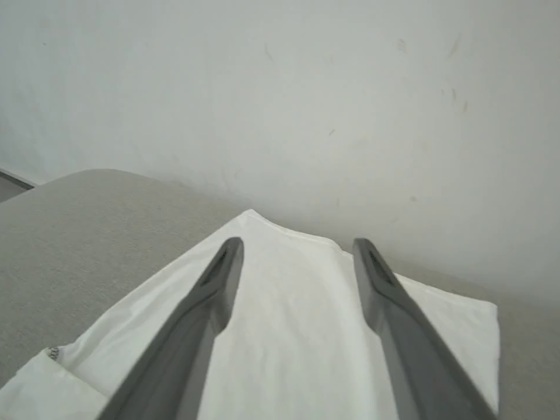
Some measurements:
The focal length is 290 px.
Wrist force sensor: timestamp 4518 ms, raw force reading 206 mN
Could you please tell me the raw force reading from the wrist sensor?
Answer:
The raw force reading is 206 mN.
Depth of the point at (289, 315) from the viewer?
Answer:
~0.297 metres.
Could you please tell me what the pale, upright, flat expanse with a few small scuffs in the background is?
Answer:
It is a wall.
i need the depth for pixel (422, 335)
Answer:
~0.066 metres.
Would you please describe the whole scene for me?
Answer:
A piece of white fabric lies spread out on a grey surface, with a pale, slightly marked wall behind it. Two grey gripper fingers reach in from the bottom of the view, and nothing is visibly held between them.
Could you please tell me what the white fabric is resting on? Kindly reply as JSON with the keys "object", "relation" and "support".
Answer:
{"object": "white fabric", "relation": "on", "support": "grey surface"}
